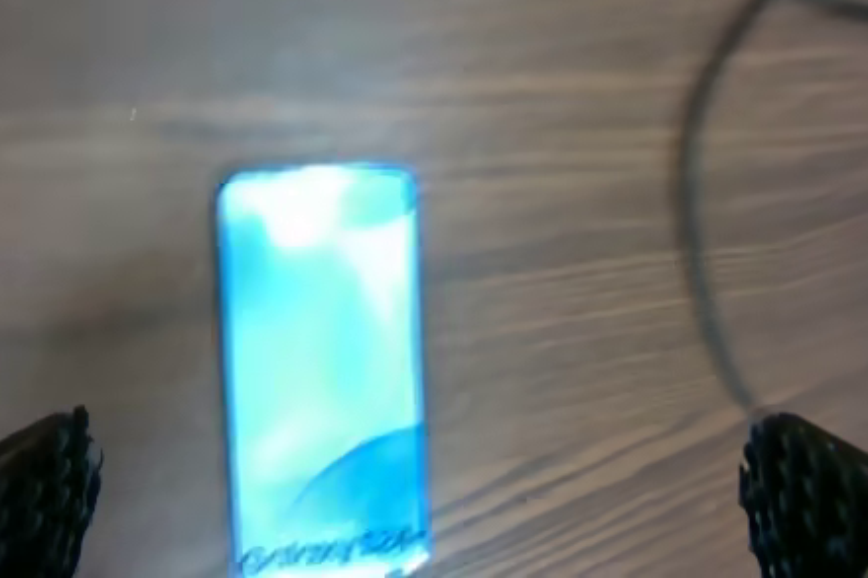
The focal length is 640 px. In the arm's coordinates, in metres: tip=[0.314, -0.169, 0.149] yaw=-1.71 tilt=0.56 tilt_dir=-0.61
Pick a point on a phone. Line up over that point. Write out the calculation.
Phone: at (324, 363)
Going straight down, the gripper lands at: (289, 326)
Offset right in the image ≈ 0.014 m
Offset up in the image ≈ -0.014 m
Image right, in the arm's axes = (cos(yaw), sin(yaw)) = (cos(-1.71), sin(-1.71)) = (-0.139, -0.990)
Image up, in the arm's axes = (-sin(yaw), cos(yaw)) = (0.990, -0.139)
Move = offset right × image right + offset up × image up = 0.014 × (-0.139, -0.990) + (-0.014) × (0.990, -0.139) = (-0.016, -0.012) m
Target = tip + move = (0.314, -0.169) + (-0.016, -0.012) = (0.298, -0.181) m
Distance to move = √((-0.016)² + (-0.012)²) = 0.02000 m
Lined up to begin with (within 0.02 m)? 0.02000 ≥ 0.02, so no
